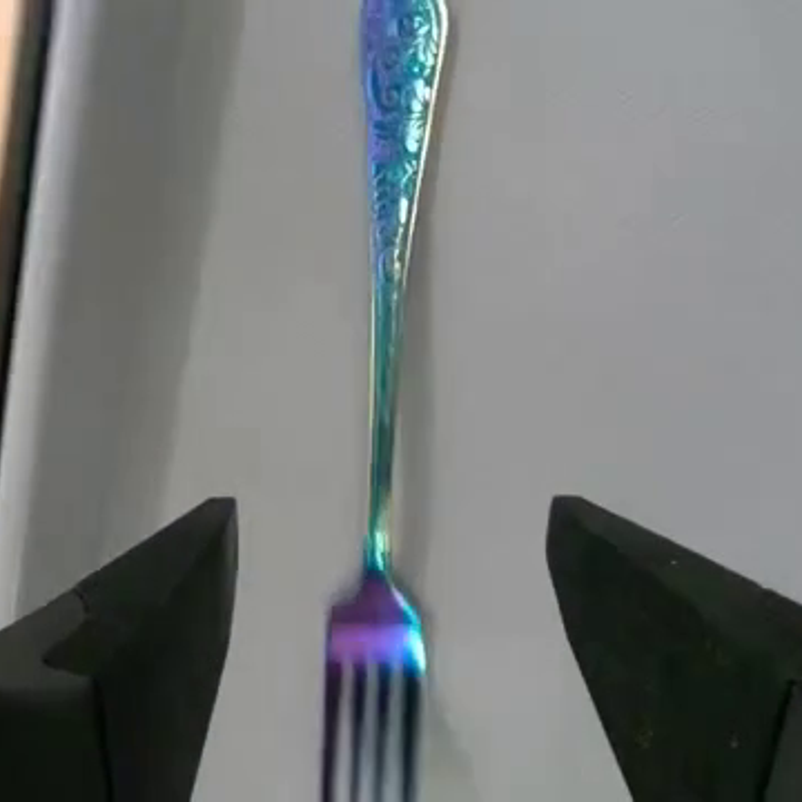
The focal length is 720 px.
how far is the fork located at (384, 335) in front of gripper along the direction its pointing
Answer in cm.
4.9cm
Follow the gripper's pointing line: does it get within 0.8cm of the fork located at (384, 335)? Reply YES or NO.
NO
